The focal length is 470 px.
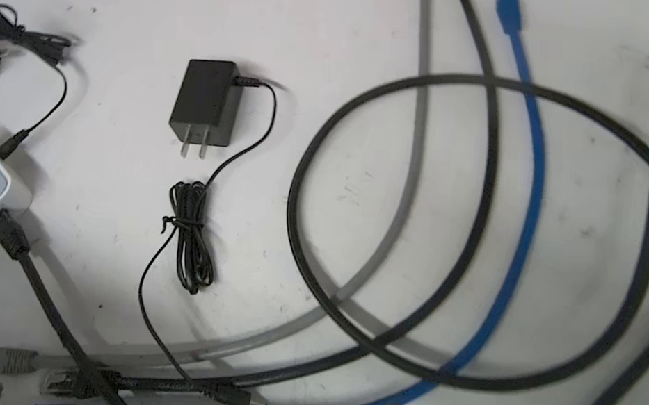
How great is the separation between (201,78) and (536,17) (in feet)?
0.762

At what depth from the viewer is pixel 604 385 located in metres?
0.239

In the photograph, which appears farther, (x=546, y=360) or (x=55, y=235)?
(x=55, y=235)

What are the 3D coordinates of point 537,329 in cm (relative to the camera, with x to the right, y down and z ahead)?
(10.6, 5.8, 25.0)

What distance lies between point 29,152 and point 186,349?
0.610 ft

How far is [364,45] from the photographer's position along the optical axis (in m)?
0.330

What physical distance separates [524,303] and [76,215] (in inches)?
10.74

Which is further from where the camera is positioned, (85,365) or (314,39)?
(314,39)

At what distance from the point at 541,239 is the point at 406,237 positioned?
0.236 feet

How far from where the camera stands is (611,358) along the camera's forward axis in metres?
0.243

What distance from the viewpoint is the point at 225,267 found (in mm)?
278

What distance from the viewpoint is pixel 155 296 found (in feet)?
0.901

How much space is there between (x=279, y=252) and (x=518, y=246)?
132 millimetres

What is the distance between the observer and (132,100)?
1.088ft

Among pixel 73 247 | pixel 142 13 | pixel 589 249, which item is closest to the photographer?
pixel 589 249

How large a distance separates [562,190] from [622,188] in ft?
0.102

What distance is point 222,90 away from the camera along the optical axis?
295mm

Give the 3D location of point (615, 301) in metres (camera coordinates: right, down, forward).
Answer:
(0.145, 0.045, 0.252)

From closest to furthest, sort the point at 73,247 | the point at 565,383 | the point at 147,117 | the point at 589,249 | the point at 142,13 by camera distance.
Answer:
1. the point at 565,383
2. the point at 589,249
3. the point at 73,247
4. the point at 147,117
5. the point at 142,13

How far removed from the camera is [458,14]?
1.088ft

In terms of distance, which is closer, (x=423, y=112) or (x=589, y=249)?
(x=589, y=249)

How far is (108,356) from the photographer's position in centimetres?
26.4

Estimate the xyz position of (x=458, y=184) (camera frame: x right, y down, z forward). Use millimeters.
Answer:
(78, -12, 284)
